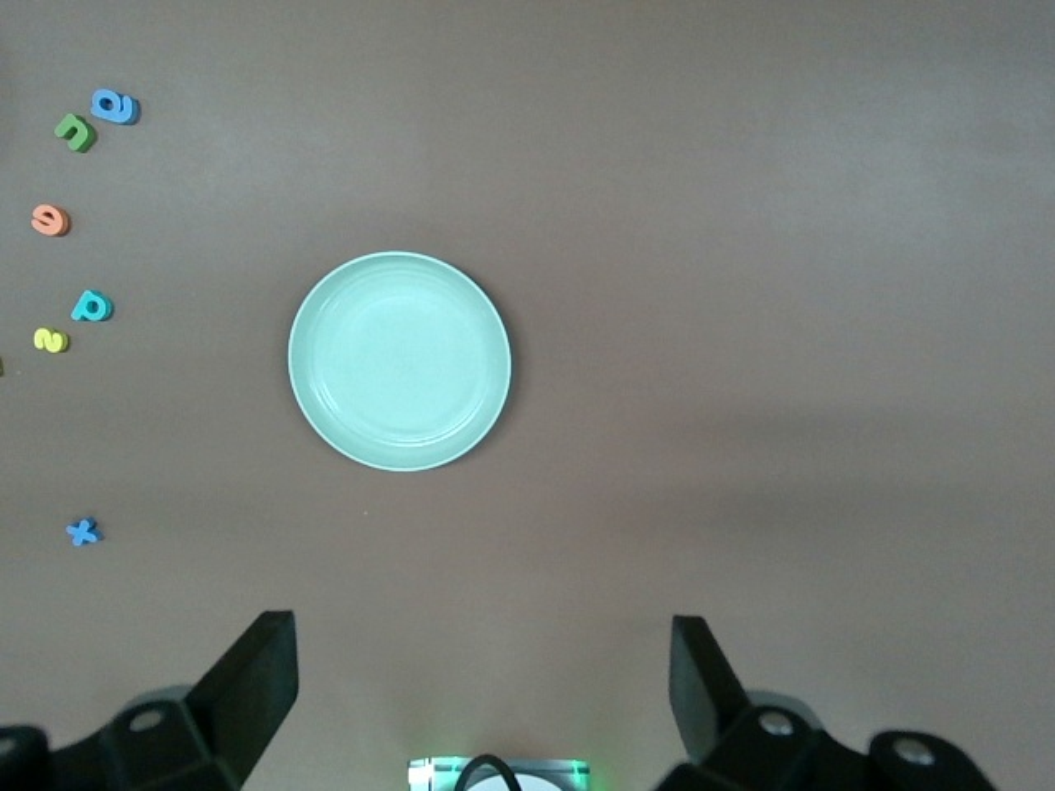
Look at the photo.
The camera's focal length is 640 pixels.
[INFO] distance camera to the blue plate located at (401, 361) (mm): 589
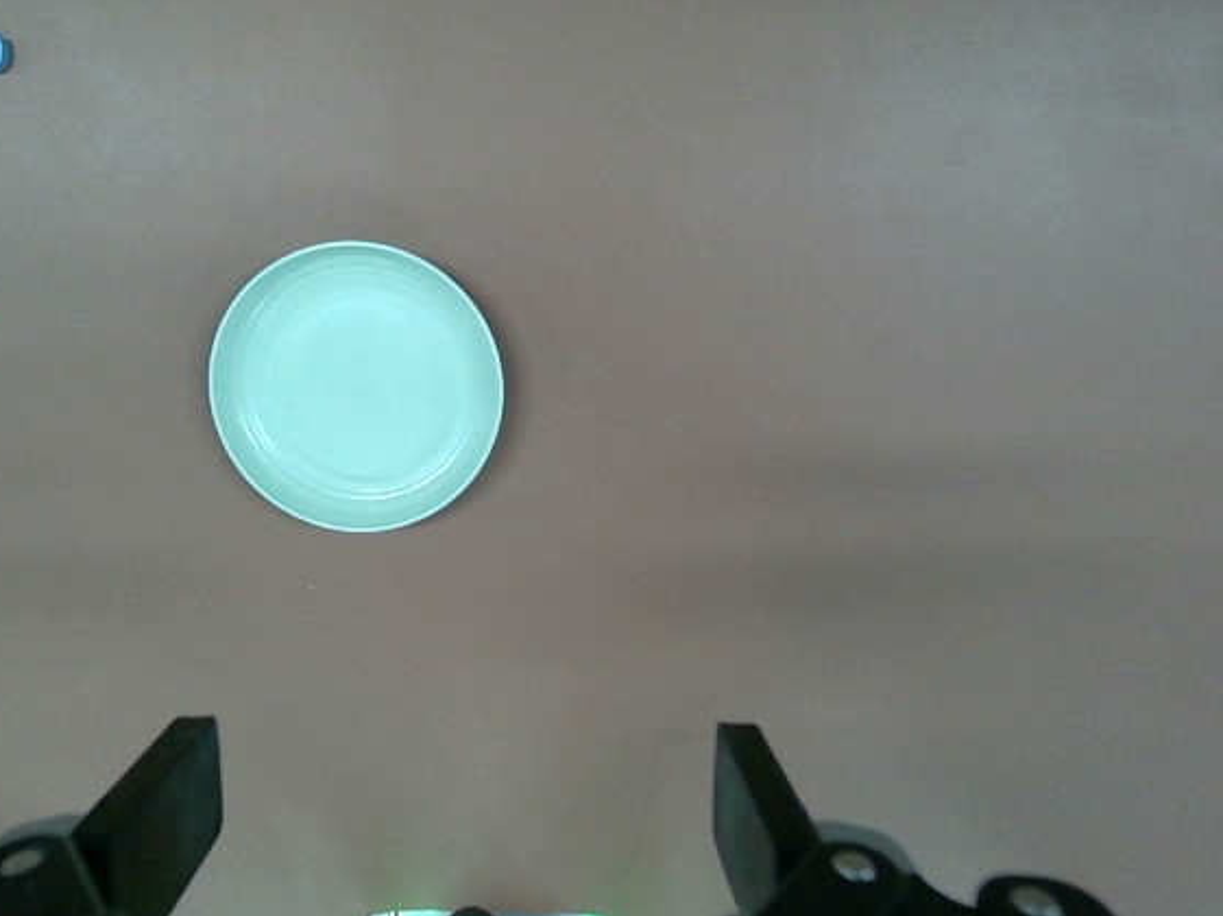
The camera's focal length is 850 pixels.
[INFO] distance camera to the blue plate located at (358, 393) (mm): 590
